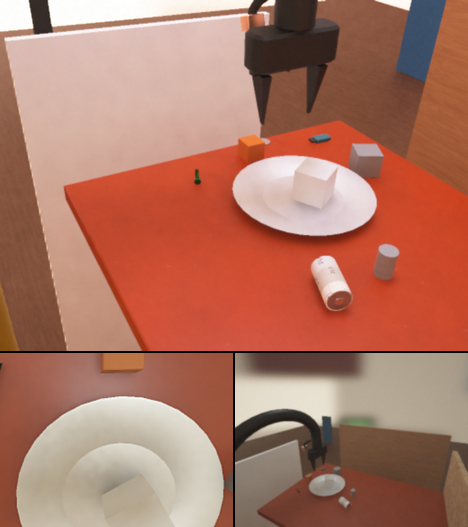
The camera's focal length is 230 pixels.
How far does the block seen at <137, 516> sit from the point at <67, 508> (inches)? 3.4
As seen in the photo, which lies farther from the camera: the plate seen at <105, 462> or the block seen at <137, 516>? plate
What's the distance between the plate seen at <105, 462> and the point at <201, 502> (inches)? 4.6
